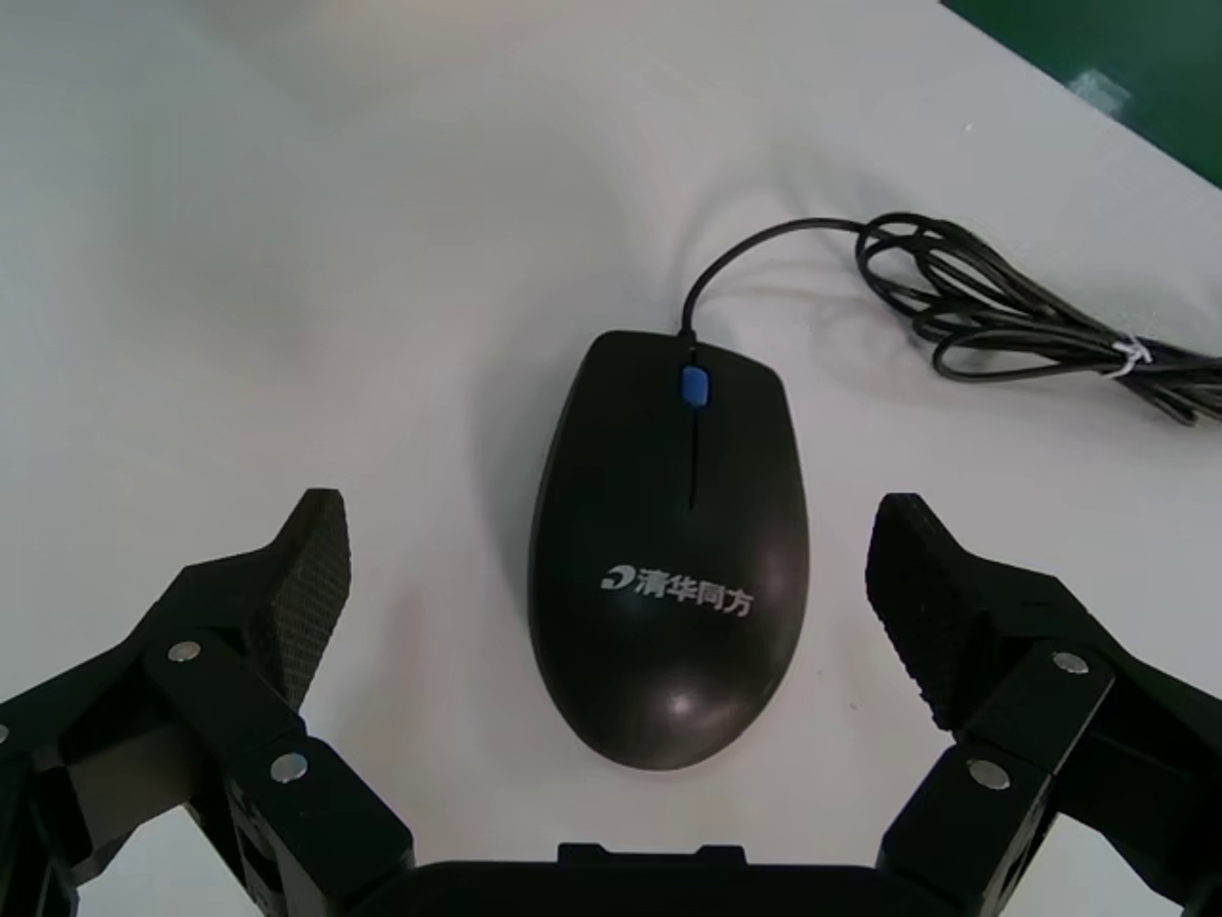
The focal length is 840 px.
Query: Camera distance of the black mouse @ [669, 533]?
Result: About 0.193m from the camera.
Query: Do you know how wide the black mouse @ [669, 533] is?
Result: That'd be about 0.067m.
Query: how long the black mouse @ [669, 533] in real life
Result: It comes to about 0.112m.
